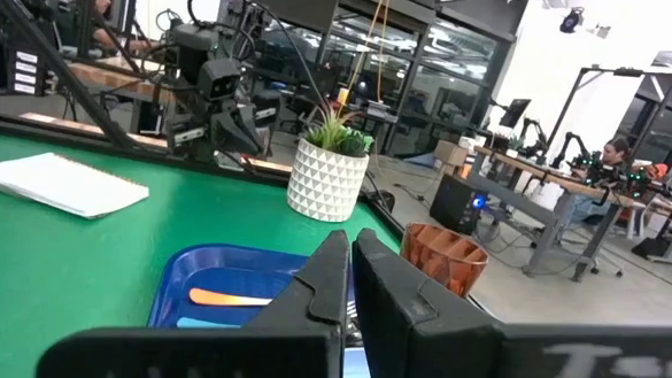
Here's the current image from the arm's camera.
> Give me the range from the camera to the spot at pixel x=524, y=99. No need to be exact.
Roughly 383 centimeters.
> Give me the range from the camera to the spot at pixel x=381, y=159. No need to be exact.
Roughly 535 centimeters.
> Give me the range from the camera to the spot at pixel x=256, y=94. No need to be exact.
Roughly 58 centimeters.
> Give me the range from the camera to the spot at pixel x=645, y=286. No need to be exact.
Roughly 374 centimeters.
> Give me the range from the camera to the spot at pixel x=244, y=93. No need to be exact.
Roughly 57 centimeters.
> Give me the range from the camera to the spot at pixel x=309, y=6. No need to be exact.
Roughly 449 centimeters.
